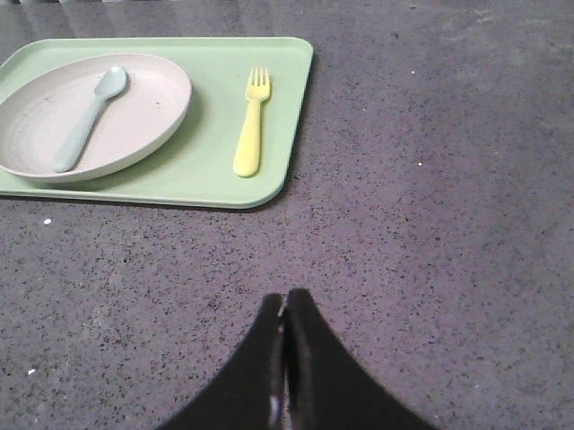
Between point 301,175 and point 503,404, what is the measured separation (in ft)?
0.720

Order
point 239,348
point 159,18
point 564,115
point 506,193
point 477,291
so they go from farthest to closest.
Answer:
1. point 159,18
2. point 564,115
3. point 506,193
4. point 477,291
5. point 239,348

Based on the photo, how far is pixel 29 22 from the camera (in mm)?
640

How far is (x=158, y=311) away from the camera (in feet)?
1.001

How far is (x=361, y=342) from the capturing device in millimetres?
276

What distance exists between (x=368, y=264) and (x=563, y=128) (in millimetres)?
228

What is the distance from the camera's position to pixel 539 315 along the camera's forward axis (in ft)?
0.911

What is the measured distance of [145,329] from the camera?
0.296 metres

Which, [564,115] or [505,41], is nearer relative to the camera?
[564,115]

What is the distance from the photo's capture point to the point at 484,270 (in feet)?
0.994

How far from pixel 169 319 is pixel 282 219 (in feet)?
0.370

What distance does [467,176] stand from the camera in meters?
0.363

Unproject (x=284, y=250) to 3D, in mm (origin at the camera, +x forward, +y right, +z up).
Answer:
(330, 0, -34)

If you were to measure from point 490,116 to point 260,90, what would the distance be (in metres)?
0.225

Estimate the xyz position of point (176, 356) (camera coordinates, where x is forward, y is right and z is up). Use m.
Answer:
(0.282, -0.069, -0.096)

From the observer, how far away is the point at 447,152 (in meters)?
0.384

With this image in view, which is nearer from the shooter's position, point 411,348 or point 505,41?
point 411,348

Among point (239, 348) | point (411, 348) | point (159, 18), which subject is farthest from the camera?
point (159, 18)

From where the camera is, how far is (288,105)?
0.449 metres

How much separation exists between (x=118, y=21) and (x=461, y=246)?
54.9cm

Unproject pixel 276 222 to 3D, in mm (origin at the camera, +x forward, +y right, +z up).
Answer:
(348, -6, -14)

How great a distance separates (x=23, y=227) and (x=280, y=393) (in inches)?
14.47

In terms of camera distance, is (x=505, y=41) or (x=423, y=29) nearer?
(x=505, y=41)
